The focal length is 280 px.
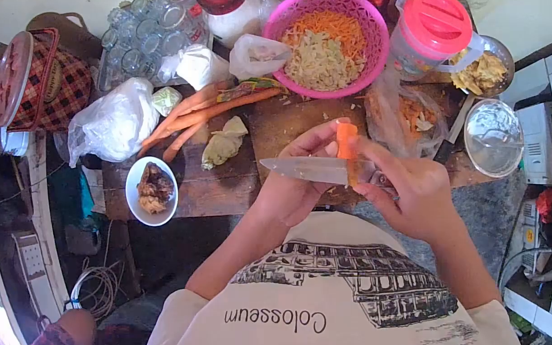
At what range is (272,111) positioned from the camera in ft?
1.988

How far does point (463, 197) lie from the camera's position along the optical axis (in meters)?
1.164

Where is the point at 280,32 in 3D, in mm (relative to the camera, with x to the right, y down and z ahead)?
(-1, -314, 576)

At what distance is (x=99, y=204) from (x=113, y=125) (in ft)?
3.007

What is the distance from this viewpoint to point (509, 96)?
1.055 m

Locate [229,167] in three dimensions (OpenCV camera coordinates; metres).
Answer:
(-0.107, -0.010, 0.637)

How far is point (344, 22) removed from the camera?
0.562m

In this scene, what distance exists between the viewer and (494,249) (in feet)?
3.830

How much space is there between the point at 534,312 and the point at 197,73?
5.946 ft

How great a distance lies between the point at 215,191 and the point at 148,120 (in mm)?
230

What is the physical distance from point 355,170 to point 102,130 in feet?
1.707

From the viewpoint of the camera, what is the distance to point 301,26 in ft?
1.896

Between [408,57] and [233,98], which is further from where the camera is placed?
[233,98]

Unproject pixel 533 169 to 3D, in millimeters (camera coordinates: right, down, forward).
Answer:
(1377, 9, 1025)

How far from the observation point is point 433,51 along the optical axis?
15.25 inches

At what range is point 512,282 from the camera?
44.45 inches

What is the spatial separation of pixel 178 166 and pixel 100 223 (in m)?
0.940

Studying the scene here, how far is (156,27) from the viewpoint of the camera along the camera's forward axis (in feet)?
1.977

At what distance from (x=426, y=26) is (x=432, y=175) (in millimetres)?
271
